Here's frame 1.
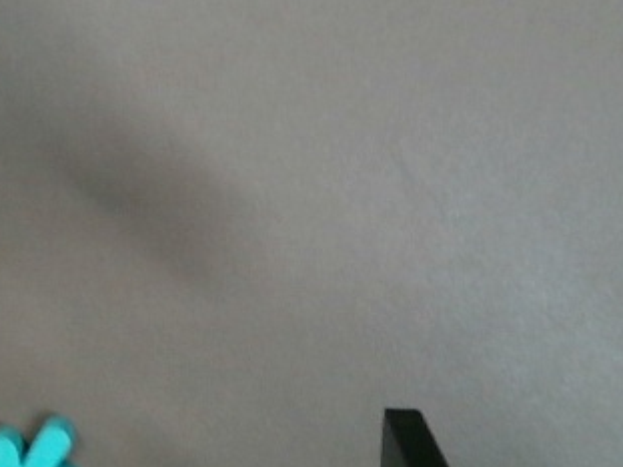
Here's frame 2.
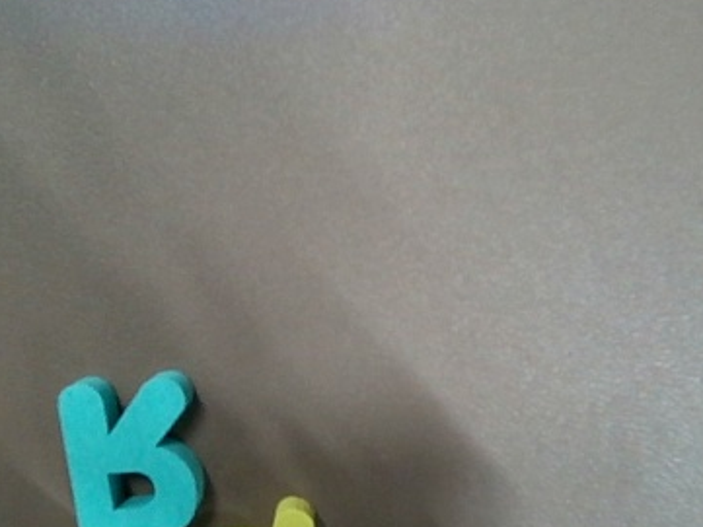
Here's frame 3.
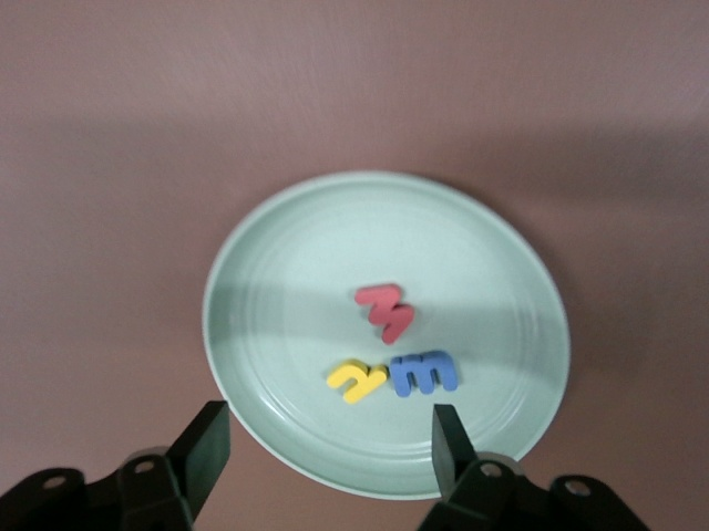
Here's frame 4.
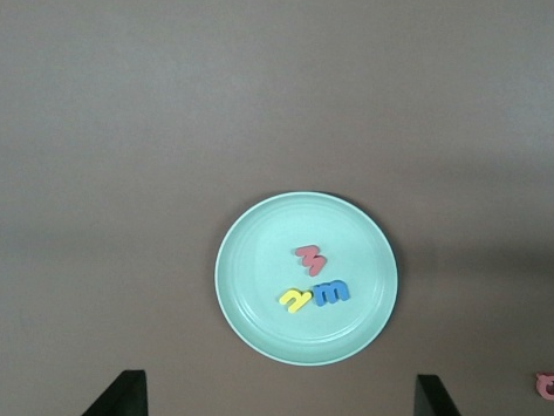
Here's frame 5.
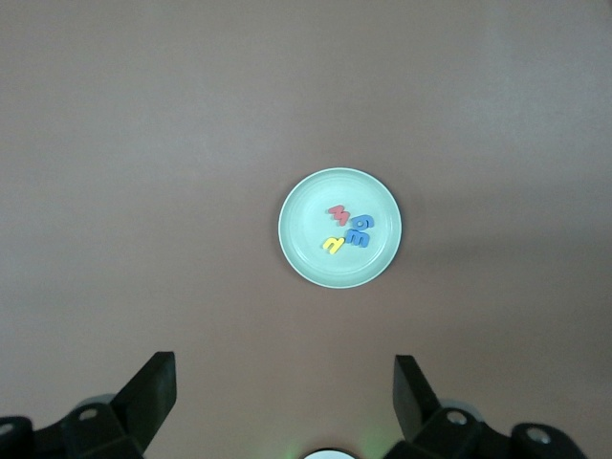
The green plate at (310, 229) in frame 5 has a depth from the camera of 24.7 inches.
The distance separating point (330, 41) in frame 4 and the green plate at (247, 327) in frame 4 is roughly 12.8 inches.
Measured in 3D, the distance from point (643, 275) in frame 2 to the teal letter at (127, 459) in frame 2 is 4.2 inches.
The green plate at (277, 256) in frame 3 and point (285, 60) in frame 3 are 4.0 inches apart.
